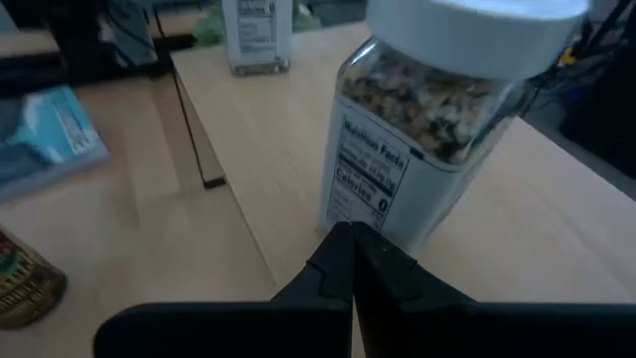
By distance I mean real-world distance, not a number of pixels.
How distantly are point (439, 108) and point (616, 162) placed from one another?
206.2cm

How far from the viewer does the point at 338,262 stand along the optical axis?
7.5cm

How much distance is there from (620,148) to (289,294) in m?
2.072

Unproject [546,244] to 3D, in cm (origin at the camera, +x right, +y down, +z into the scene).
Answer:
(10.8, 3.1, 15.4)

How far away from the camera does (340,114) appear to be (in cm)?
10.0

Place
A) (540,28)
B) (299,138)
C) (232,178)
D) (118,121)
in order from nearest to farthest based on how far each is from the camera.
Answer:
1. (540,28)
2. (232,178)
3. (299,138)
4. (118,121)

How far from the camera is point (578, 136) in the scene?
5.487 feet

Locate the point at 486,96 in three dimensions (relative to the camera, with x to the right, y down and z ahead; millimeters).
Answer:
(41, -21, 81)

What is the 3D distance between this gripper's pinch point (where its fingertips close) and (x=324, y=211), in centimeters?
2.9

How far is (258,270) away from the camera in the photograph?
0.287 m

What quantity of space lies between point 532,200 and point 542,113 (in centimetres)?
204.7

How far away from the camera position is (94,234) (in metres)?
0.295

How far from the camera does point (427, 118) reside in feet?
0.277

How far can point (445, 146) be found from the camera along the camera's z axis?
8.5 cm

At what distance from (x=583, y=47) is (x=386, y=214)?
2617mm

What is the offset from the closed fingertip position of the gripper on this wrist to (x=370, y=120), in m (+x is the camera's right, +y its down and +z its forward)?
(0.004, -0.036, -0.015)

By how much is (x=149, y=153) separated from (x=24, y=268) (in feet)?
0.564

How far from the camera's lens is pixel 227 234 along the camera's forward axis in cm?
30.8

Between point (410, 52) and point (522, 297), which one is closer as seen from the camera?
point (410, 52)

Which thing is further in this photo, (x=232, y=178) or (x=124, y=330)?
(x=232, y=178)

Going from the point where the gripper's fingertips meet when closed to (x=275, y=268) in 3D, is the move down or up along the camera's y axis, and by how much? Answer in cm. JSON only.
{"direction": "down", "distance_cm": 1.9}

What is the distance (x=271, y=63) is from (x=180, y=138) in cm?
21.5

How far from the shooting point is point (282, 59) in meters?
0.221

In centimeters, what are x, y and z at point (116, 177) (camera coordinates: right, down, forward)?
(-21.6, -0.3, 33.9)

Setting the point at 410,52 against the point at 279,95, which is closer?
the point at 410,52

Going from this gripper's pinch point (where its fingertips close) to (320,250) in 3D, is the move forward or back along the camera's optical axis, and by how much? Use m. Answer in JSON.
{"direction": "back", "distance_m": 0.027}

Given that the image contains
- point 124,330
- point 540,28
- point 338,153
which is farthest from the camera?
point 338,153
